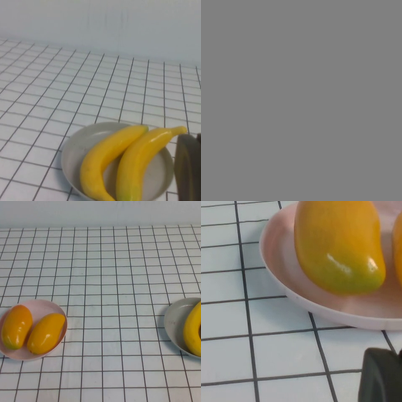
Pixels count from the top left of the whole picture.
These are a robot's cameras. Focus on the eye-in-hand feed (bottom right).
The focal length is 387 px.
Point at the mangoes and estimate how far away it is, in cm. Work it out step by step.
Location: (340, 238)
Edge pixels: (295, 245), (379, 234)
Size in the image = √((379 − 295)² + (245 − 234)²) = 85 px
Actual size ≈ 6.3 cm
Depth = focal length × actual size ÷ size in the image = 387 × 6.3 ÷ 85 = 28.7 cm
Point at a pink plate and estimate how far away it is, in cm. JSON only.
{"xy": [281, 274], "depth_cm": 33.3}
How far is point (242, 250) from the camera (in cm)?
37.0
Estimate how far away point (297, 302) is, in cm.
29.7
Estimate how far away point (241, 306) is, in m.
0.313
